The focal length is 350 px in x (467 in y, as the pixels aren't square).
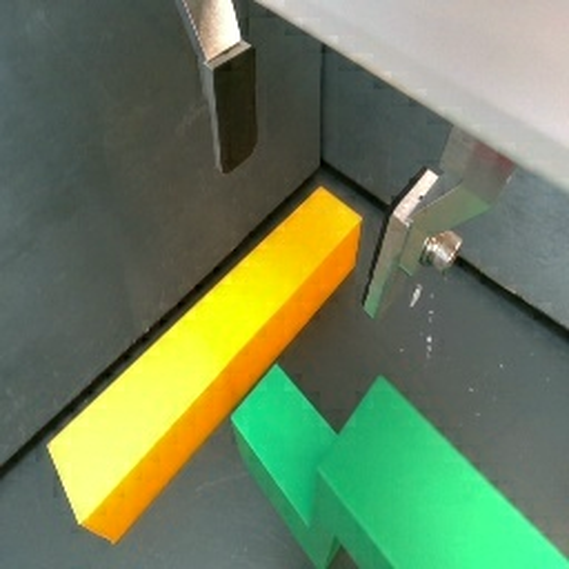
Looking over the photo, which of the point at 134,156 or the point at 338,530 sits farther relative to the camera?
the point at 134,156

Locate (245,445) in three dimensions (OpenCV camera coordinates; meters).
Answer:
(-0.015, 0.056, 0.162)

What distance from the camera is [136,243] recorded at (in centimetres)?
22.8

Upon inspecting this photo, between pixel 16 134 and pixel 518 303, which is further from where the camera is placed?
pixel 518 303

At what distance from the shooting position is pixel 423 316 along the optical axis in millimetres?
237

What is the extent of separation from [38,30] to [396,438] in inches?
9.70

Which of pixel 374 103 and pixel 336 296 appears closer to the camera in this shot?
pixel 336 296

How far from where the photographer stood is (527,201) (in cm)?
23.3

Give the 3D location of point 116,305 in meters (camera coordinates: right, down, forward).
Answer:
(-0.103, 0.009, 0.221)

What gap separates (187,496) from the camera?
0.614 feet

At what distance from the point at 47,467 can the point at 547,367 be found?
304mm

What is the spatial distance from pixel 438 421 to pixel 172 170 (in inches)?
8.22

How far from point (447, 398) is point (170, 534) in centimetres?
16.7

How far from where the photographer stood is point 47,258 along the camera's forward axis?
0.203 m

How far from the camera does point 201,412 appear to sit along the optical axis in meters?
0.184

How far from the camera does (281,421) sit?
15.9 cm

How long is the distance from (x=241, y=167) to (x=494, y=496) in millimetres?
225

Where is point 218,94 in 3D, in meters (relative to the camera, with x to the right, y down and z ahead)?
(-0.025, -0.062, 0.150)

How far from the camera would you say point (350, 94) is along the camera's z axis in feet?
0.975

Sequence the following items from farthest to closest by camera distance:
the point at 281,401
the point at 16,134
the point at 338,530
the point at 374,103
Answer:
the point at 374,103, the point at 16,134, the point at 281,401, the point at 338,530

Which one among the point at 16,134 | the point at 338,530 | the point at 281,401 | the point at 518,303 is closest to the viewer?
the point at 338,530

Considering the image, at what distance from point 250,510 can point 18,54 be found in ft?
0.752

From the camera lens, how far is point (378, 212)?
28.9 cm
